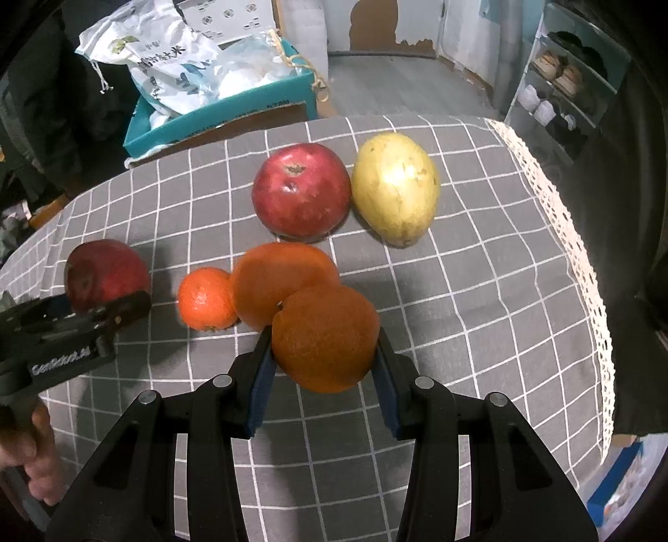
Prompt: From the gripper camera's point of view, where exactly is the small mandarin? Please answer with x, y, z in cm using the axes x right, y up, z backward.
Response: (-7.2, -1.8, -14.6)

